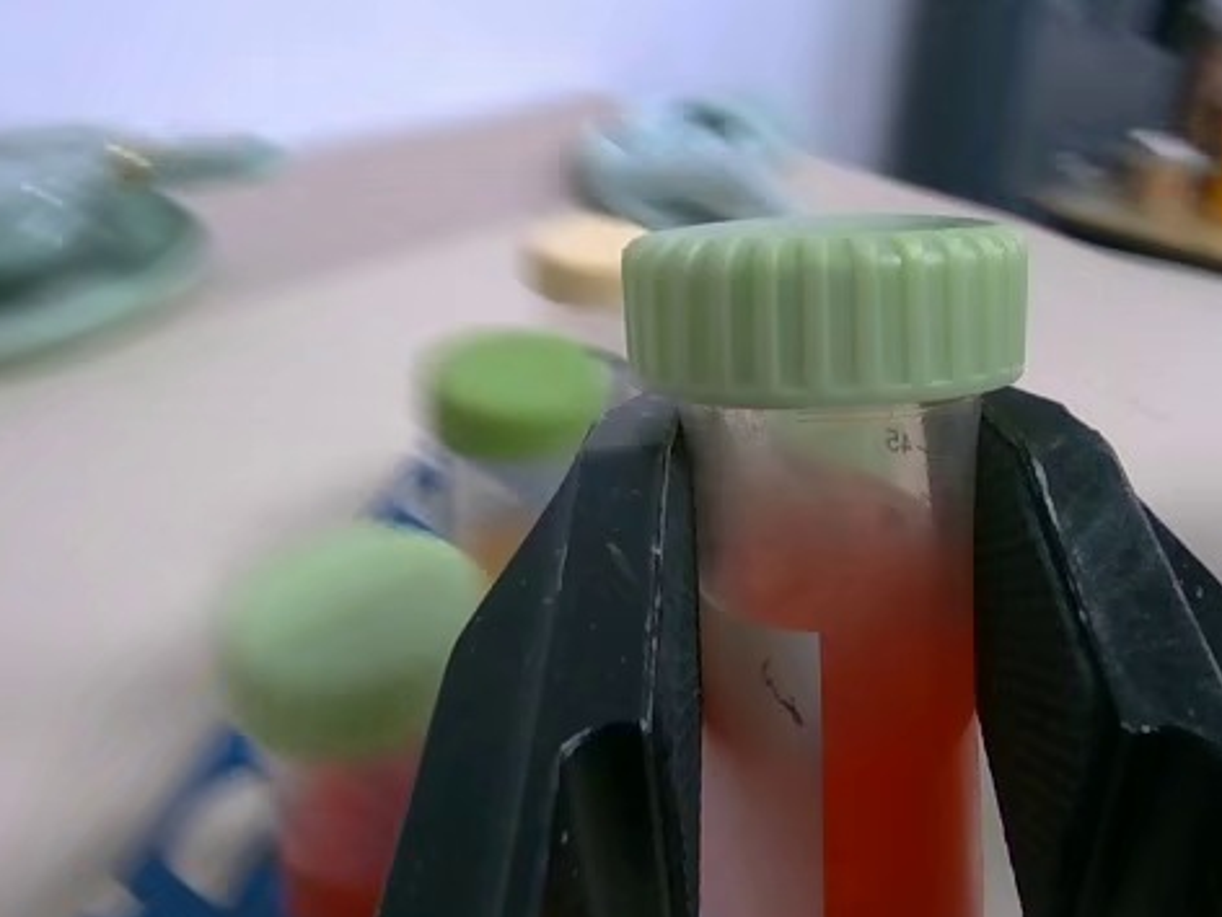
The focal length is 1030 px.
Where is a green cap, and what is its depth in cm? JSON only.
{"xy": [884, 309], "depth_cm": 7.4}
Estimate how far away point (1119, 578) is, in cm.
6.6
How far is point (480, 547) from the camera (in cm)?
20.8
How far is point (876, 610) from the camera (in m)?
0.082
